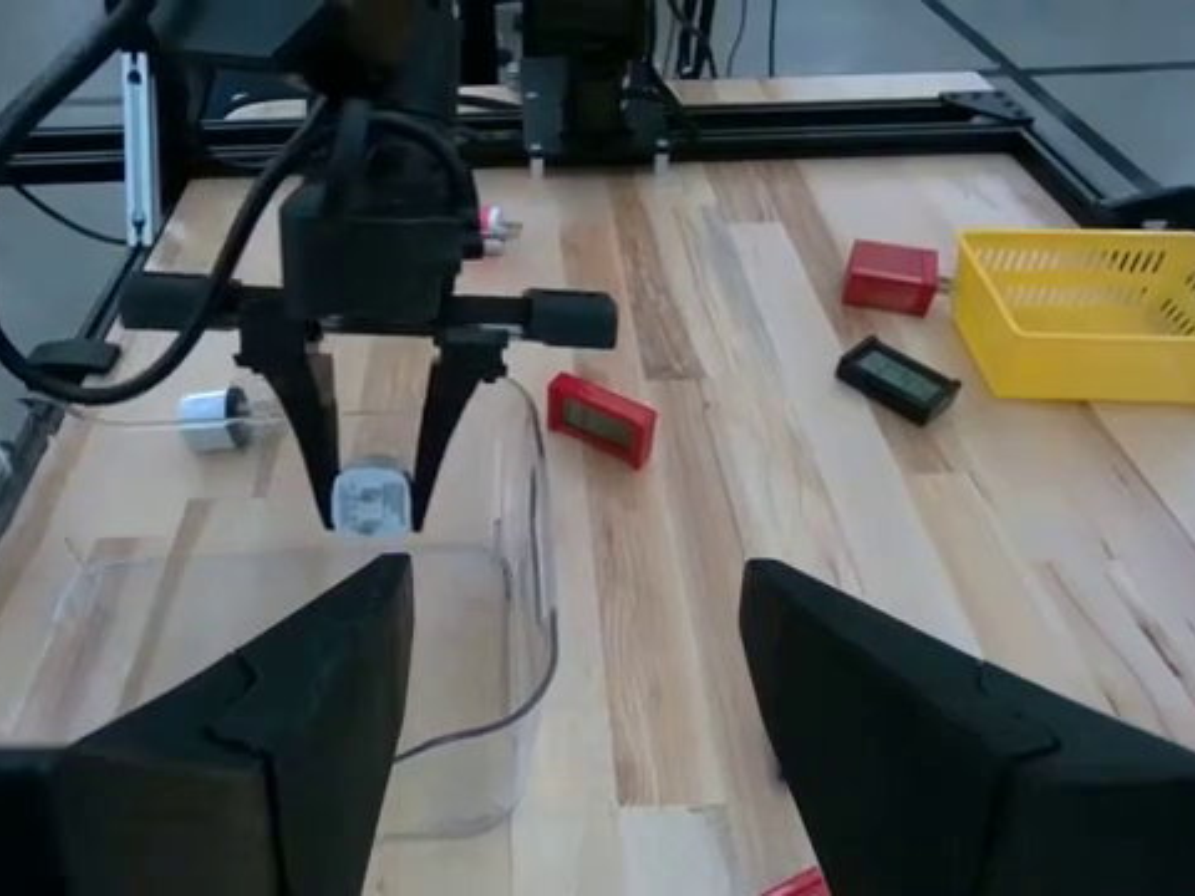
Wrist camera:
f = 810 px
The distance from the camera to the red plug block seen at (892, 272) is 21.3 inches.
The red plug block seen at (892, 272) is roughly 2.3 inches across.
